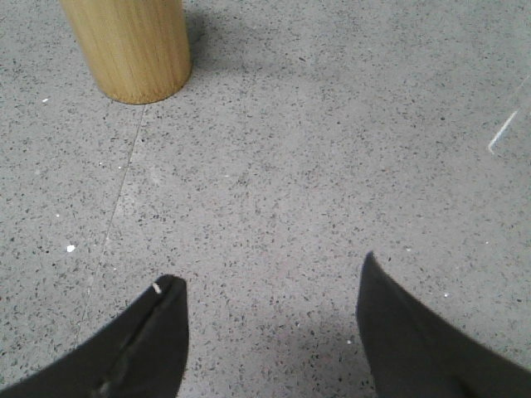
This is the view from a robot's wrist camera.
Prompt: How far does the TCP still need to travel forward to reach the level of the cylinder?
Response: Still 19.6 centimeters.

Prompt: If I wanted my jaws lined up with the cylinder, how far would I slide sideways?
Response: 9.2 centimeters left, more or less.

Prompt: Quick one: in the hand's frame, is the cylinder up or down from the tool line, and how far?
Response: Looks like 6.4 centimeters up.

